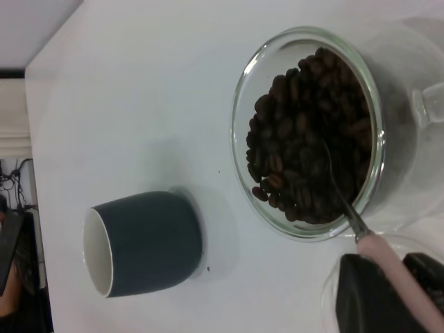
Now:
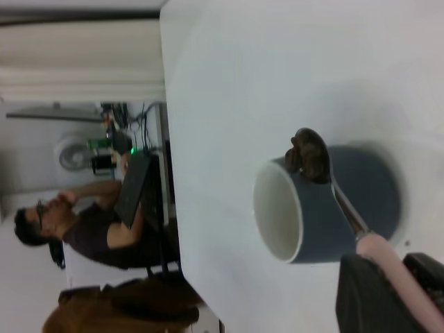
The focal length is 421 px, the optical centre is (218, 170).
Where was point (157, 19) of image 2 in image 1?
[22, 78]
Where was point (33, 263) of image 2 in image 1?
out of view
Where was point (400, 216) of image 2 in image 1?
[203, 247]
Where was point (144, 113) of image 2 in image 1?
[18, 169]
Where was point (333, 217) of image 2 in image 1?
[140, 251]
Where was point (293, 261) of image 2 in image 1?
[110, 295]
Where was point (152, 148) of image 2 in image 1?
[27, 206]
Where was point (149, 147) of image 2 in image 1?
[23, 205]
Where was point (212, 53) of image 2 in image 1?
[69, 113]
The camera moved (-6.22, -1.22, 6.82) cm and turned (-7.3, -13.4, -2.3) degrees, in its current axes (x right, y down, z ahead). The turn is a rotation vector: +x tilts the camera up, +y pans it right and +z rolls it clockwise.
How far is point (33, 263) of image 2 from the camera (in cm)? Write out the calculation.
Match in image 1: out of view, so can't triangulate
Depth by eye ≈ 250.7 cm
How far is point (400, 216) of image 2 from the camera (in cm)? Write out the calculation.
Match in image 1: (203, 247)
Lens distortion: small
With the camera's turn undone = (203, 247) rotated by (7.3, 13.4, 2.3) degrees = (300, 195)
Shift in x = 300 - 400 = -100 px
Pixels from centre = 300 - 218 = 82 px
Depth = (focal length * move right - pixels from centre * move ahead) / shift = (421 * (-6.22) - 82 * 6.82) / (-100) = (-2618.62 - 559.24) / (-100) = -3177.86 / (-100) = 31.8 cm
